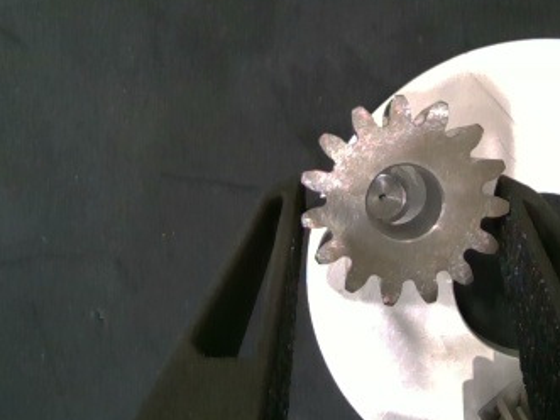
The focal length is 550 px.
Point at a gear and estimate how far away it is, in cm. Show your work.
Pixel: (403, 212)
Edges: (400, 95), (408, 278)
Apparent size = √((408 − 400)² + (278 − 95)²) = 183 px
Physical size ≈ 3.7 cm
Distance from the camera = focal length × physical size ÷ apparent size = 550 × 3.7 ÷ 183 = 11.1 cm
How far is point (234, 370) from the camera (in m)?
0.074
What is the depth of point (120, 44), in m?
0.163
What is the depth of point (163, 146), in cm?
16.7
